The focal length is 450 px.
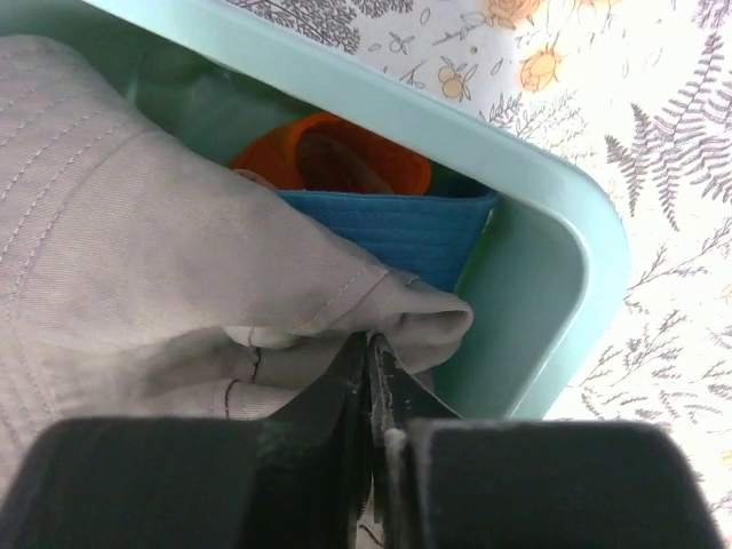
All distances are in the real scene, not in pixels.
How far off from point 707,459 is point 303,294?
12.91 inches

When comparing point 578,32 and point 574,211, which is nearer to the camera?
point 574,211

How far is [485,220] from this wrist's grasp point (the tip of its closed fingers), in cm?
6.6

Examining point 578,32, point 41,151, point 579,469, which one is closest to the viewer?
point 579,469

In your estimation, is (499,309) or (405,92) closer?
(405,92)

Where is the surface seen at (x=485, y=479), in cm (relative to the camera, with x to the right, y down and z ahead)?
(0.8, 1.4, 3.1)

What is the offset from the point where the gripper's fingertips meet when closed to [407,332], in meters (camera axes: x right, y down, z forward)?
(0.014, -0.001, 0.004)

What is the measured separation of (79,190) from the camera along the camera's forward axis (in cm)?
13.4

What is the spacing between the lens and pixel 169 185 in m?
0.139

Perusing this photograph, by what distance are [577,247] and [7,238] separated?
0.525 feet

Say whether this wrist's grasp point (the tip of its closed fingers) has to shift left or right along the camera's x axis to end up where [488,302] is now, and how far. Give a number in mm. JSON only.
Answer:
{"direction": "right", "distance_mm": 47}

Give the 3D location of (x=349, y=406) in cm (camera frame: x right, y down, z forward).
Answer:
(-0.4, 2.4, 8.4)

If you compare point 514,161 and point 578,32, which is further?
point 578,32

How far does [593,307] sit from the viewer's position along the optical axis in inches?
4.69

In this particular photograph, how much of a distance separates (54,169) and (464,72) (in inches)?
7.60

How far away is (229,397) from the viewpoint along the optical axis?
0.142m

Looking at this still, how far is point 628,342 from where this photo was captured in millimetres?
282

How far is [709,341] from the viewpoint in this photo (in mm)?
277

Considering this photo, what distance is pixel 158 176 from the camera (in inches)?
5.47

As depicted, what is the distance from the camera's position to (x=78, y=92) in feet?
0.476

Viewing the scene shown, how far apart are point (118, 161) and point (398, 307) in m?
0.099

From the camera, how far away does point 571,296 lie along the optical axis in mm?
122

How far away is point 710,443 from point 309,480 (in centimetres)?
36.3

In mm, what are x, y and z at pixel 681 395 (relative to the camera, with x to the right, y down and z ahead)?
(205, 76, 292)

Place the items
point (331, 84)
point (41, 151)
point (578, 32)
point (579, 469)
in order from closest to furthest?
point (579, 469), point (331, 84), point (41, 151), point (578, 32)

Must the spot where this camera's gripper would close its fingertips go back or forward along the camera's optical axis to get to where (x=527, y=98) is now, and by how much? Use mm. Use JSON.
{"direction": "forward", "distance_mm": 88}

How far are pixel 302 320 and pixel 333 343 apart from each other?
0.058ft
